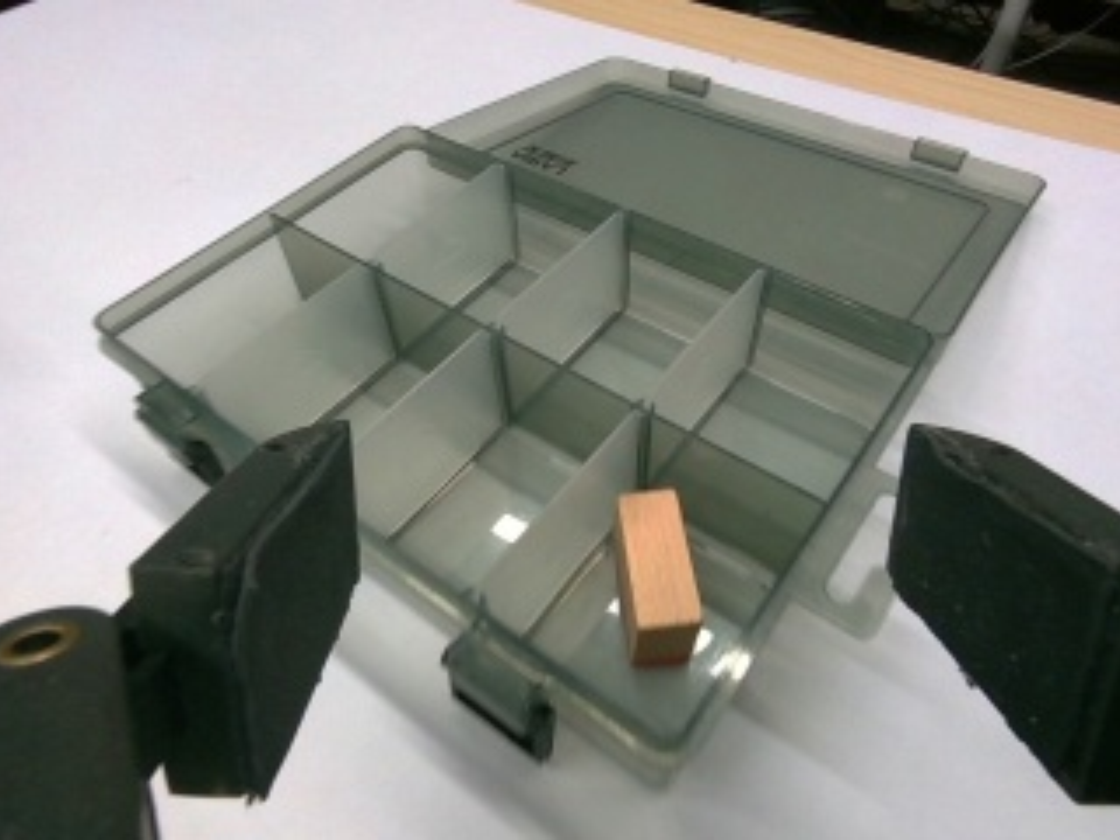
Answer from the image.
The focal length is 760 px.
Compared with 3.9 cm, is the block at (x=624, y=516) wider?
no
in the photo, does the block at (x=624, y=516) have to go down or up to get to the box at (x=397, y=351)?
up
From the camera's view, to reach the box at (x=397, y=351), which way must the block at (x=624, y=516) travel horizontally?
left
